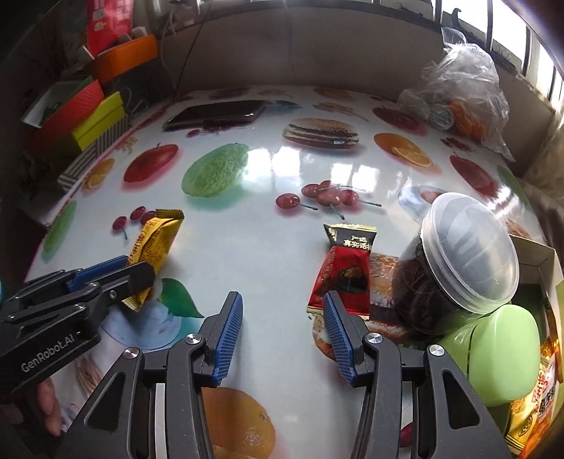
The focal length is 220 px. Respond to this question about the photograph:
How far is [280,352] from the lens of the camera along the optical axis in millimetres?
112

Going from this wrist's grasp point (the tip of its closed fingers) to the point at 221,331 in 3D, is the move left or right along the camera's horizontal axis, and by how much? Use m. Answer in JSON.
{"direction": "left", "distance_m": 0.026}

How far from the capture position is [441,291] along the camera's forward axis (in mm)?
79

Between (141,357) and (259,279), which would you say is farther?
(259,279)

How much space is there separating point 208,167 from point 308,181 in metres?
0.11

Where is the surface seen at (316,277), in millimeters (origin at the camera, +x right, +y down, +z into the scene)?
(23, 24, 136)

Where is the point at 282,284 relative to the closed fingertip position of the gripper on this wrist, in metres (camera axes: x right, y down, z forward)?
(-0.001, -0.009, 0.007)

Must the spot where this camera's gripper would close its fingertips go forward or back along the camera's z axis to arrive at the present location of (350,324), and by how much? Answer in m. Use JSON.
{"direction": "back", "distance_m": 0.042}

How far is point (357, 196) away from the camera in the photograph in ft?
0.57

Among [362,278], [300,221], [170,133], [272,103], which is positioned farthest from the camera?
[272,103]

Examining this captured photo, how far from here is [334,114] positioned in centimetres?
27.6

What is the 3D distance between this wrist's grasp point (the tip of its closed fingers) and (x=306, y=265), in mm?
28

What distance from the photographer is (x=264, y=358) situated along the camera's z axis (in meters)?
0.11

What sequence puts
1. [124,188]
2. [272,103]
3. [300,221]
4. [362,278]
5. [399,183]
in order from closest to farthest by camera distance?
[362,278], [300,221], [399,183], [124,188], [272,103]

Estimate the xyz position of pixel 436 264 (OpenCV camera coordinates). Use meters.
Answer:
(0.069, 0.011, 0.078)

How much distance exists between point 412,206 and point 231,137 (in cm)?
22.1

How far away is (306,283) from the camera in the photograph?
5.32 inches

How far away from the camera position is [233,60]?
14.43 inches

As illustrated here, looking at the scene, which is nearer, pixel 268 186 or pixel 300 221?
pixel 300 221

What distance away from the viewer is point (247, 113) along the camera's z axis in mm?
267

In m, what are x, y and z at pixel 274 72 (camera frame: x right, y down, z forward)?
(-0.015, -0.381, 0.385)

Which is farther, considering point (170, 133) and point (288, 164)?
point (170, 133)

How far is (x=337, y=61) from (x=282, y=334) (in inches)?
19.70

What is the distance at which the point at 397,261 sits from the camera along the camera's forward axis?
0.14 meters

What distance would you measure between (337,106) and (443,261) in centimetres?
31.6

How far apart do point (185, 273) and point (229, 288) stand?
0.04 metres

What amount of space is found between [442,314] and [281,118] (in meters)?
0.29
